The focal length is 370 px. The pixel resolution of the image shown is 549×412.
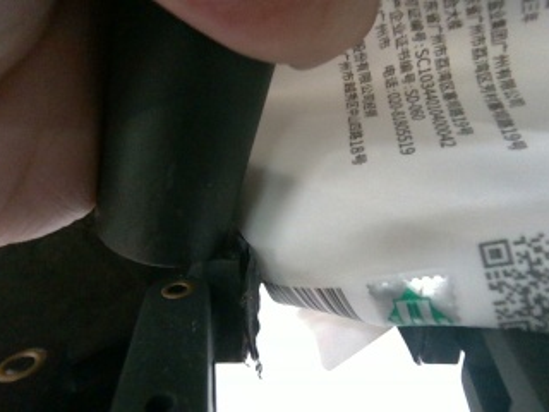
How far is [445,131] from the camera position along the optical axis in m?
0.077

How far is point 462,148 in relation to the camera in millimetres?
68

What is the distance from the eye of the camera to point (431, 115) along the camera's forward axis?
0.253ft

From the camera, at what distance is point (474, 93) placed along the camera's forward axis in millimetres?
77

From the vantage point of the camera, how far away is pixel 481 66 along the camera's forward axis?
0.081m

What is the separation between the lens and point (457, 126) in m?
0.075

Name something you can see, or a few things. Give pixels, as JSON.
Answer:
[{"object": "white packet", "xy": [457, 172]}]

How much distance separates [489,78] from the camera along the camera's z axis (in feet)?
0.249
